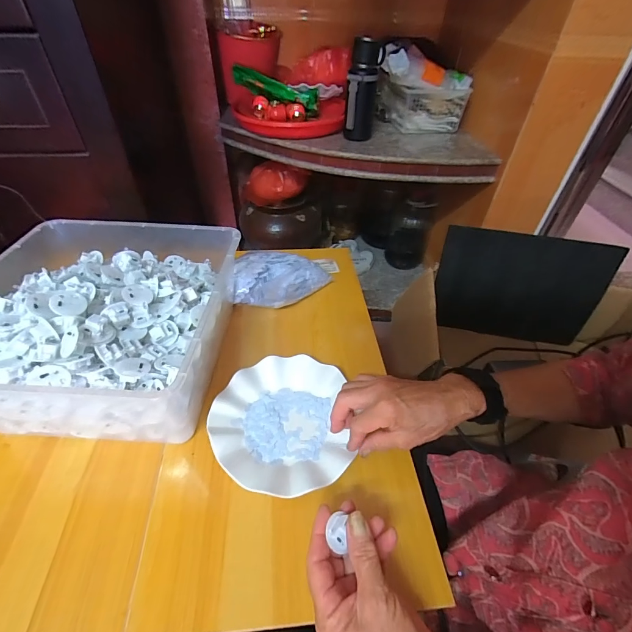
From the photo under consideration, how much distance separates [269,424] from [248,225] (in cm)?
97.4

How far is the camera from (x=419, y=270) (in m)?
1.42

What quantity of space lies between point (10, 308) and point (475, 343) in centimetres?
87.1

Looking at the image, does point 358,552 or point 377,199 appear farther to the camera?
point 377,199

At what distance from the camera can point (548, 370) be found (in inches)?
15.48

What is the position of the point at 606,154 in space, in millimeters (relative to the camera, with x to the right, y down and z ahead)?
(767, -426, 914)

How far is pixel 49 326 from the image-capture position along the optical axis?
1.155ft

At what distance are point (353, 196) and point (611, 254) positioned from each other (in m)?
0.88

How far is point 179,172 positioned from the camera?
1220 mm

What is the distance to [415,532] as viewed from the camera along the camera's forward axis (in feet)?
1.20

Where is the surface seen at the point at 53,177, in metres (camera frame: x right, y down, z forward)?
(-0.518, -0.272, 0.683)

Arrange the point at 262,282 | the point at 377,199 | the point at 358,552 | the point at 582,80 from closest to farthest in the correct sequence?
the point at 358,552
the point at 262,282
the point at 582,80
the point at 377,199

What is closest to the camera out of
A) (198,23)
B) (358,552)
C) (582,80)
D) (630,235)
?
(358,552)

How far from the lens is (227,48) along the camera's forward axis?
1.06 m

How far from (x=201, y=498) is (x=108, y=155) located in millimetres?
657

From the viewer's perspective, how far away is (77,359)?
0.34 m

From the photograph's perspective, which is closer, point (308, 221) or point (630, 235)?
point (308, 221)

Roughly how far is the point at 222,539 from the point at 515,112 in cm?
126.6

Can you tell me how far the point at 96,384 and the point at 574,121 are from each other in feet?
3.53

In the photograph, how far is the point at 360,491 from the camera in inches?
15.34

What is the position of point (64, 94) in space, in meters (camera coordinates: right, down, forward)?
(-0.423, -0.374, 0.584)

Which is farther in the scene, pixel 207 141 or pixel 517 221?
pixel 207 141

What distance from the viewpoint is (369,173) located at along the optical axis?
944mm
